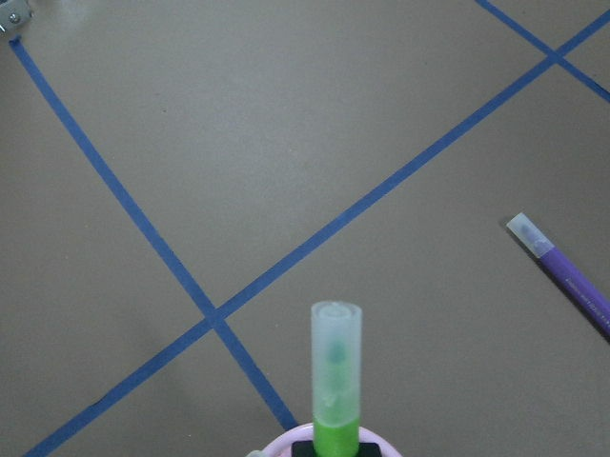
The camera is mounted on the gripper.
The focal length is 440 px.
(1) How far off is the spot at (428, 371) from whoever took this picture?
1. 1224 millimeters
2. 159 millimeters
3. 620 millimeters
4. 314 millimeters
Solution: 4.
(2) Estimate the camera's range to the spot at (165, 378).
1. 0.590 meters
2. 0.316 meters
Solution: 2.
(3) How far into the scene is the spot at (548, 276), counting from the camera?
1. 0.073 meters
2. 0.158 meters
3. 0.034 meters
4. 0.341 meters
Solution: 4.
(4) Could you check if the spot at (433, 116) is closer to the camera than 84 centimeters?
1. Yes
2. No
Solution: 1.
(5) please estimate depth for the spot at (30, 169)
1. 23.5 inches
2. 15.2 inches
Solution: 2.
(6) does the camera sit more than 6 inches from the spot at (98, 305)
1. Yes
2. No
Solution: 1.
